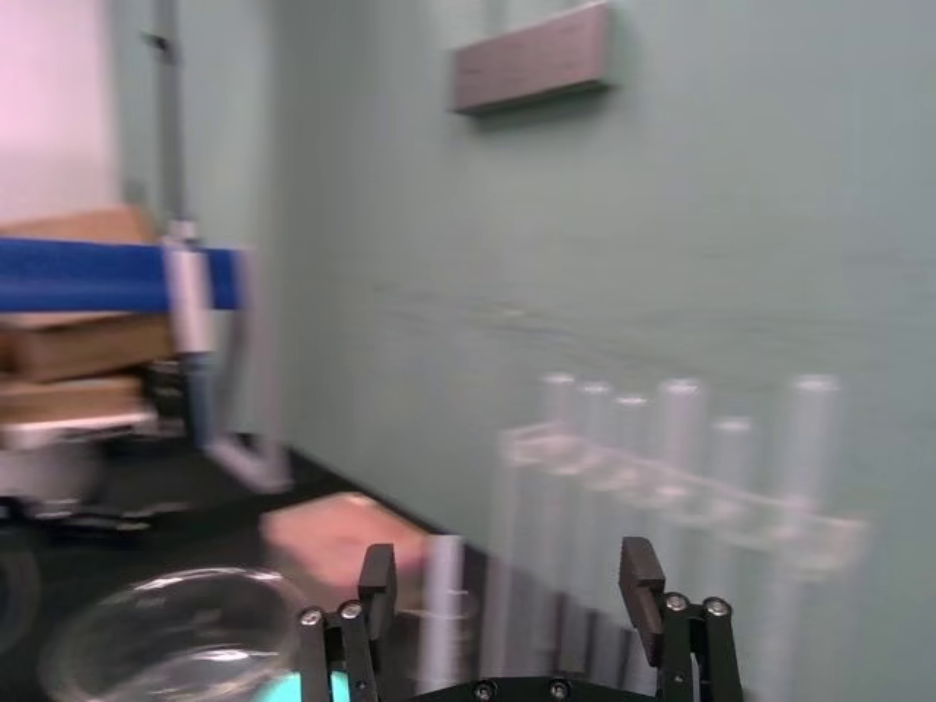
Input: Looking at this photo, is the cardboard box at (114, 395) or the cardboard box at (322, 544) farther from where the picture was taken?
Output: cardboard box at (114, 395)
